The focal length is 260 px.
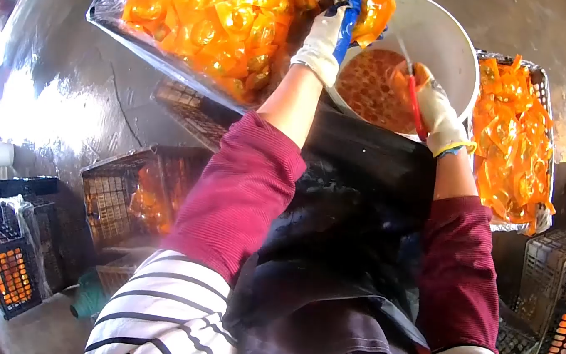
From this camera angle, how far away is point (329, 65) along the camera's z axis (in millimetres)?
305

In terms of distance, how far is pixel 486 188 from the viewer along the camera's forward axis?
18.50 inches

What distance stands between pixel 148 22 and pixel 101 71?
895 mm

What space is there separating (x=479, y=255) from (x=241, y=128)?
32.3 centimetres

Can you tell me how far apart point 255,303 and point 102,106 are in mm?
1230

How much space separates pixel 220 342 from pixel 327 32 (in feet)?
1.166

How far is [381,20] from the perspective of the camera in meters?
0.298

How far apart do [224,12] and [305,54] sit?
0.250 m

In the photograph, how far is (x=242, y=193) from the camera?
0.254 m

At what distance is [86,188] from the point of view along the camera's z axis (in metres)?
0.741

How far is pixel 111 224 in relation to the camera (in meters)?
0.829

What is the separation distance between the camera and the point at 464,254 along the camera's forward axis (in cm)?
23.0

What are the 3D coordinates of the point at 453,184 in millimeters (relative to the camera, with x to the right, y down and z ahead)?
(213, 10, 271)

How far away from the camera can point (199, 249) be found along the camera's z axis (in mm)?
197

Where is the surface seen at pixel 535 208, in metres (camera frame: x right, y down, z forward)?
(0.661, 0.087, 0.422)

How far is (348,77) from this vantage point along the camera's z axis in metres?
0.668

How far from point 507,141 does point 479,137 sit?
0.243ft

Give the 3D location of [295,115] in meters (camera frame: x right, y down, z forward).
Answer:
(0.015, -0.076, 0.312)
